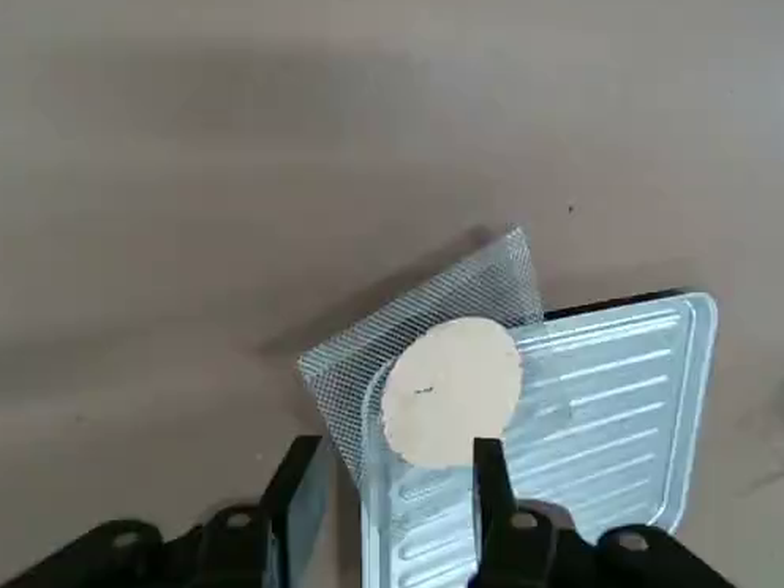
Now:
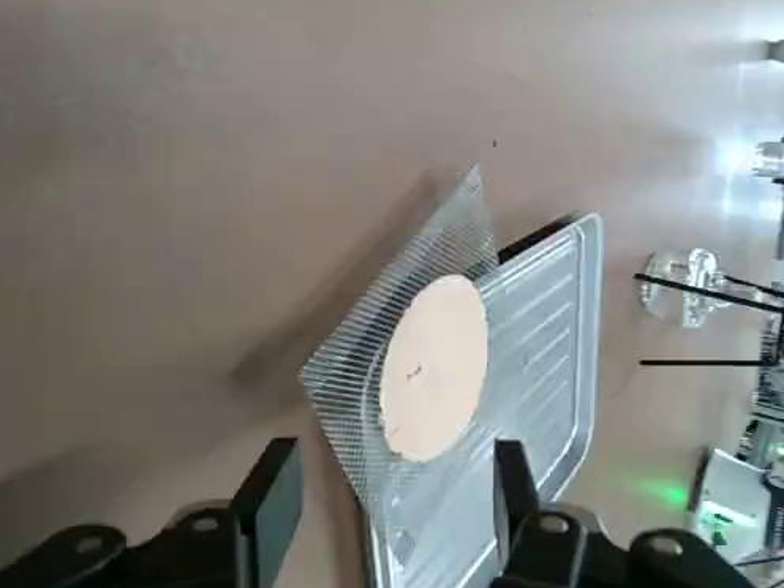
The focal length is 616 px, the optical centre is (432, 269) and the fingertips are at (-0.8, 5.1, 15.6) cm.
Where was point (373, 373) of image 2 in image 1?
[378, 380]
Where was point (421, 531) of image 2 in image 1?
[423, 530]
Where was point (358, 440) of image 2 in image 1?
[356, 430]
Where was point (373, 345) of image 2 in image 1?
[380, 357]
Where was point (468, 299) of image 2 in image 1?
[495, 341]
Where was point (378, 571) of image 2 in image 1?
[366, 554]
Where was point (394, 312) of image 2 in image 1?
[406, 335]
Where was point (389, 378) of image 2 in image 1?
[393, 387]
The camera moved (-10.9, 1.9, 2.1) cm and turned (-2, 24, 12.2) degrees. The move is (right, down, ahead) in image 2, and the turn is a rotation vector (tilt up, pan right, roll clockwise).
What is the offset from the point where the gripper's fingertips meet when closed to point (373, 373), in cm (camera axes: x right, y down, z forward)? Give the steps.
Same point in image 1: (378, 380)
Lens distortion: small
Without the rotation = (378, 380) rotated by (2, -24, -12.2) degrees = (122, 410)
Disparity in x = 122 − 373 = -251 px
Pixels from centre = 122 − 432 = -310 px
Depth = (focal length × move right − pixels from centre × move ahead) ÷ disparity = (616 × (-10.9) − (-310) × 2.1) ÷ (-251) = (-6714.4 − (-651)) ÷ (-251) = -6063.4 ÷ (-251) = 24.2 cm
Right of the camera = (x − centre x) × depth ÷ focal length = (373 − 432) × 24.2 ÷ 616 = -2.3 cm
Down from the camera = (y − centre y) × depth ÷ focal length = (373 − 269) × 24.2 ÷ 616 = 4.1 cm
From the fingertips = (right, down, depth) − fingertips = (-2.3, 4.1, 24.2) − (-0.8, 5.1, 15.6) = (-1.5, -1.0, 8.6) cm
Between the fingers? no
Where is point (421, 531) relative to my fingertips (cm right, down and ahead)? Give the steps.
Same point in image 1: (423, 530)
Lens distortion: small
Without the rotation = (423, 530) rotated by (2, -24, -12.2) degrees = (212, 549)
Disparity in x = 212 − 421 = -209 px
Pixels from centre = 212 − 432 = -220 px
Depth = (focal length × move right − pixels from centre × move ahead) ÷ disparity = (616 × (-10.9) − (-220) × 2.1) ÷ (-209) = (-6714.4 − (-462)) ÷ (-209) = -6252.4 ÷ (-209) = 29.9 cm
Right of the camera = (x − centre x) × depth ÷ focal length = (421 − 432) × 29.9 ÷ 616 = -0.5 cm
Down from the camera = (y − centre y) × depth ÷ focal length = (531 − 269) × 29.9 ÷ 616 = 12.7 cm
From the fingertips = (right, down, depth) − fingertips = (-0.5, 12.7, 29.9) − (-0.8, 5.1, 15.6) = (0.3, 7.6, 14.3) cm
Between the fingers? no
